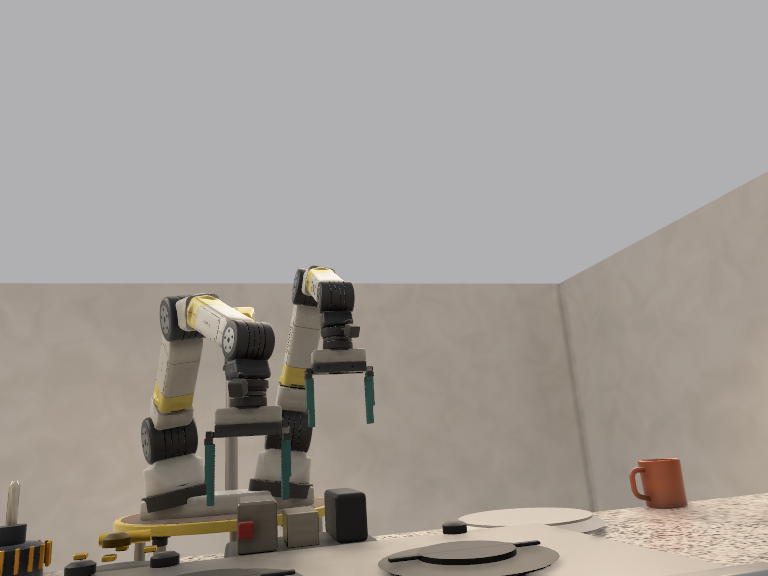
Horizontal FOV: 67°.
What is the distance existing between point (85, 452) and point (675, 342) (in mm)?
4884

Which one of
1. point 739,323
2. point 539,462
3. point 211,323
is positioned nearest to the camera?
point 211,323

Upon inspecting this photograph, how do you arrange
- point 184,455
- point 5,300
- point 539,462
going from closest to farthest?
point 184,455 → point 5,300 → point 539,462

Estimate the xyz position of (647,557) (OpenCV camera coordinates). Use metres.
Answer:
(0.272, 0.279, 0.594)

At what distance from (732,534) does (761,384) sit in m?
3.577

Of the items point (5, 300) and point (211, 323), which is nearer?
point (211, 323)

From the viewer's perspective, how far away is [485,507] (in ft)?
17.722

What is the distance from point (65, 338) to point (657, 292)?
5.037 metres

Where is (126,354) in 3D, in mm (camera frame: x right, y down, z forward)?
(-2252, 582, 5027)

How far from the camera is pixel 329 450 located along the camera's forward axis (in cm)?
521.0

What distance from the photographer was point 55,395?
4810 mm

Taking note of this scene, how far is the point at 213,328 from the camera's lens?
3.551ft

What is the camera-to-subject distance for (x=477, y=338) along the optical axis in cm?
585.2

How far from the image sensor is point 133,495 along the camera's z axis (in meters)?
4.744

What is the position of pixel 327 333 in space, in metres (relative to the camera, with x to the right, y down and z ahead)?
(-0.119, 0.096, 1.209)

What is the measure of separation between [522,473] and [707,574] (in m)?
5.442

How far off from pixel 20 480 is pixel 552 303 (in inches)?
202.89

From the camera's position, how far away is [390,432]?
17.664ft

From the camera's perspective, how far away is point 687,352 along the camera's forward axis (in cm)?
446.5

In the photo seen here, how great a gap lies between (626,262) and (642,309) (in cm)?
46.5

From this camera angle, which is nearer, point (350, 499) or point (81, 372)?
point (350, 499)

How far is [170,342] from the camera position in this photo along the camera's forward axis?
130.3 cm

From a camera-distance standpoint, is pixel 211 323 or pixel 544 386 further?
pixel 544 386
